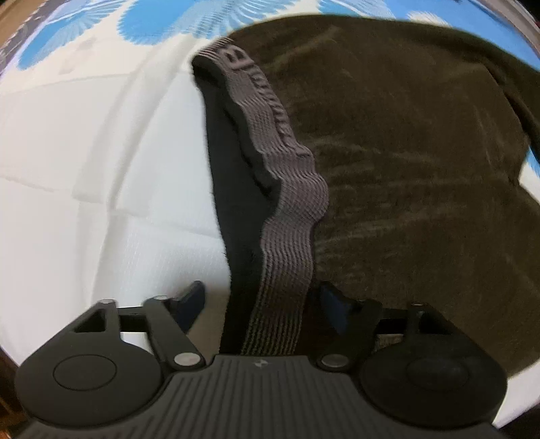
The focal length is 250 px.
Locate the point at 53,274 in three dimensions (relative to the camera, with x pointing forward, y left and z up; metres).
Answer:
(0.173, 0.202, -0.047)

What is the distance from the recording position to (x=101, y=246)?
0.181 meters

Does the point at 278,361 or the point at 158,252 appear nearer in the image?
the point at 278,361

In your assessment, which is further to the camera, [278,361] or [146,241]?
[146,241]

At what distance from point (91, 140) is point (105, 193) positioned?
0.226 feet

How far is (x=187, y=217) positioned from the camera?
0.618ft

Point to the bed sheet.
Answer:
(84, 203)

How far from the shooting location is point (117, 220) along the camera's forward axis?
186mm

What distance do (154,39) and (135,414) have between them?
366 millimetres

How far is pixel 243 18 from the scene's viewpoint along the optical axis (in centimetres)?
24.6

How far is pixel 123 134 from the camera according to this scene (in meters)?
0.205

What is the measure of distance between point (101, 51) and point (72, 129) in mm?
145

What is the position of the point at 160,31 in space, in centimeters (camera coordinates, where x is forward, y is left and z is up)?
(24.2, 14.0, 26.0)

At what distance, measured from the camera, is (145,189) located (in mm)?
193

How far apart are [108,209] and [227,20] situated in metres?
0.275

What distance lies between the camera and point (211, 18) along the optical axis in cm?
24.7

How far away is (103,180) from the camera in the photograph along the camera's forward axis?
0.194 m

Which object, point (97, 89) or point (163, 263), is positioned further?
point (97, 89)
